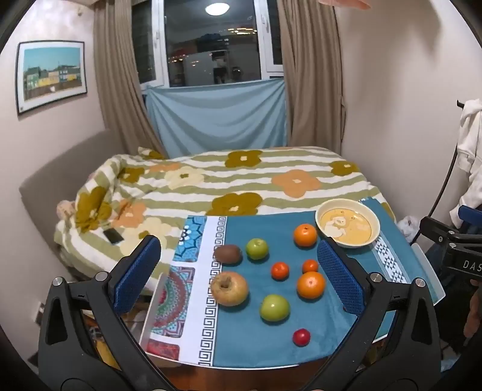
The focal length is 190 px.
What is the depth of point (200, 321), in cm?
28.0
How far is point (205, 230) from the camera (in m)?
0.511
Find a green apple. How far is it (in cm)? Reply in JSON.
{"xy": [275, 307], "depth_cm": 26.2}
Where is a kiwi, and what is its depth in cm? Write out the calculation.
Pixel: (228, 254)
Opposite edges: (213, 254), (242, 254)
Apparent size = 242 - 213 = 29 px
Actual size ≈ 6.6 cm
Depth = focal length * actual size / apparent size = 190 * 6.6 / 29 = 43.2 cm
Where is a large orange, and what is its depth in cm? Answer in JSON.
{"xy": [310, 285], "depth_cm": 29.5}
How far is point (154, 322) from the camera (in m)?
0.265
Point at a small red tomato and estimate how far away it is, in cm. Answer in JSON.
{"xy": [302, 337], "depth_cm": 22.0}
